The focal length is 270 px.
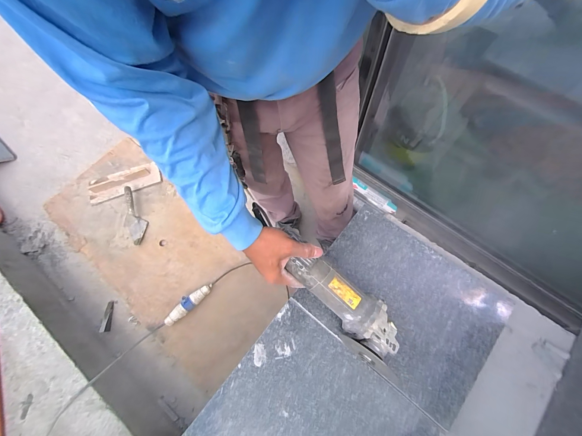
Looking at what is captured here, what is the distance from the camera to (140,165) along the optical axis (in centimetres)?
133.6

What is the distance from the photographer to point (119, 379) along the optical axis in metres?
0.944

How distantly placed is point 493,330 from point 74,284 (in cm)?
151.6

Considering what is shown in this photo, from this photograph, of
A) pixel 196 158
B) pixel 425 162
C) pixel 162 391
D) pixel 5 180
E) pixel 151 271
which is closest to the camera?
pixel 196 158

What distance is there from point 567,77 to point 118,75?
3.906 ft

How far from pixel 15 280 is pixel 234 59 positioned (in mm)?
1380

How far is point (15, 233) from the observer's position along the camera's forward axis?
130.1 cm

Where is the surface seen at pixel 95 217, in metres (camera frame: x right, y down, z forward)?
(-0.918, -0.005, 1.273)

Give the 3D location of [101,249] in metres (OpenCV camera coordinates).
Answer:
(-0.865, 0.141, 1.235)

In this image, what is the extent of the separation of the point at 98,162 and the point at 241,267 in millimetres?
956

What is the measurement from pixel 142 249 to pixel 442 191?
4.022 feet

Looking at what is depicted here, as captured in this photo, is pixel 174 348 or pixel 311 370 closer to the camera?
pixel 311 370

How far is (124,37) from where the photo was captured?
228 millimetres

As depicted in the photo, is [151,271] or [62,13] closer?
[62,13]

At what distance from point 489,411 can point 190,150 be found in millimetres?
670

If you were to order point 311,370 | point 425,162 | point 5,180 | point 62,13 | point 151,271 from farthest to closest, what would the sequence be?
point 5,180 > point 151,271 > point 425,162 > point 311,370 > point 62,13

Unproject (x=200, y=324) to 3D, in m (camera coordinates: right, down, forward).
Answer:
(-0.357, 0.420, 1.071)

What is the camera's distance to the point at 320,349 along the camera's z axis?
19.19 inches

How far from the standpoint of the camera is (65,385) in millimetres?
883

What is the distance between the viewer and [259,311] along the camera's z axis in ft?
3.629

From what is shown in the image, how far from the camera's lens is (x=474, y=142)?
0.824 metres

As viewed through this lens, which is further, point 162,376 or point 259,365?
point 162,376

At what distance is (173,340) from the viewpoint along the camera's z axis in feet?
3.482
